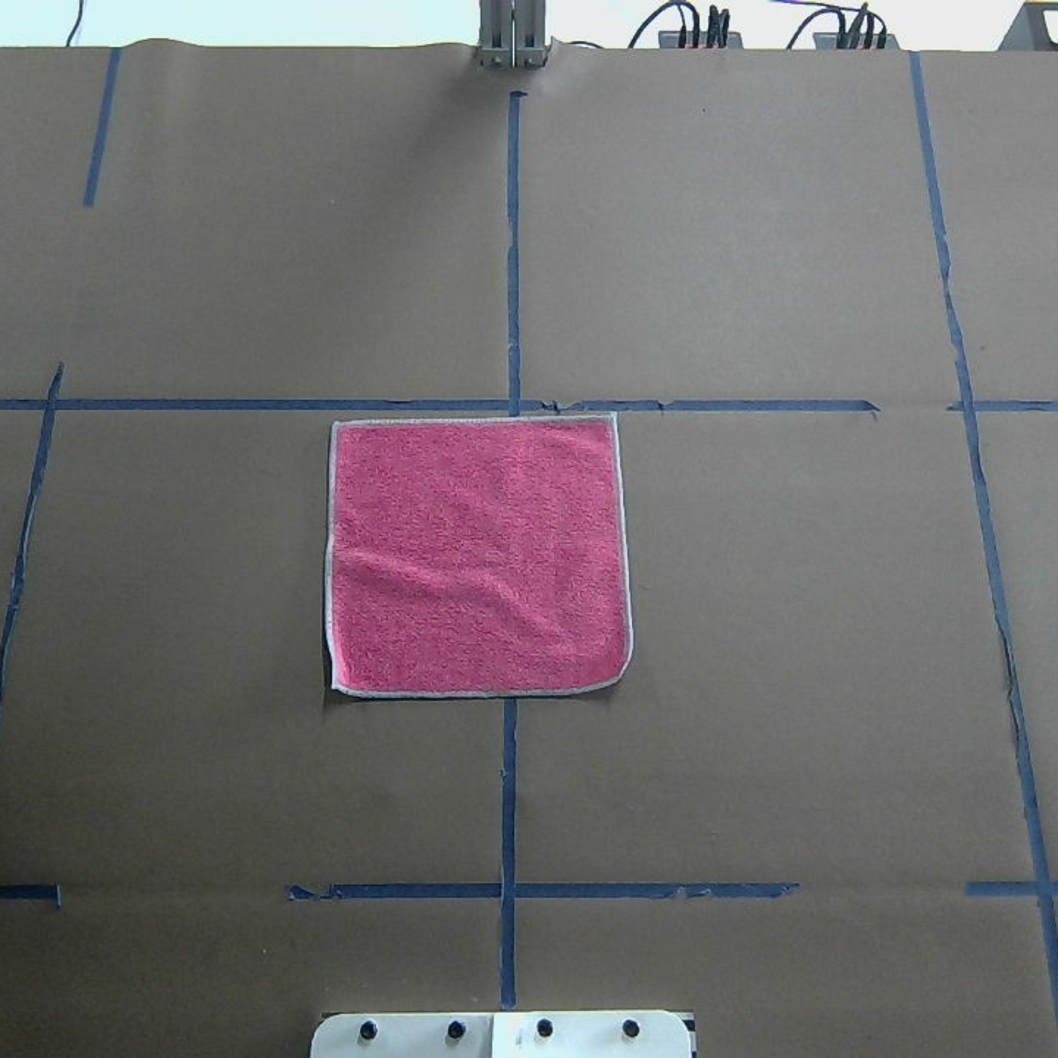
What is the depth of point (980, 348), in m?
0.924
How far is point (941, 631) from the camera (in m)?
0.829
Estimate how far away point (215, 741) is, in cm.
79.2
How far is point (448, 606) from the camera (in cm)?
82.7
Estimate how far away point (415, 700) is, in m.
0.802
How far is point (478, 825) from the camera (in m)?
0.770
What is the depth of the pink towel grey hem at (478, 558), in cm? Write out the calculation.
Opposite edges: (475, 418), (480, 697)
True span ≈ 24.1 cm
Span in pixels = √((480 - 475)² + (697 - 418)²) = 279 px
Focal length ≈ 1030 px
Depth = focal length · true span / span in pixels = 1030 · 24.1 / 279 = 89.0 cm
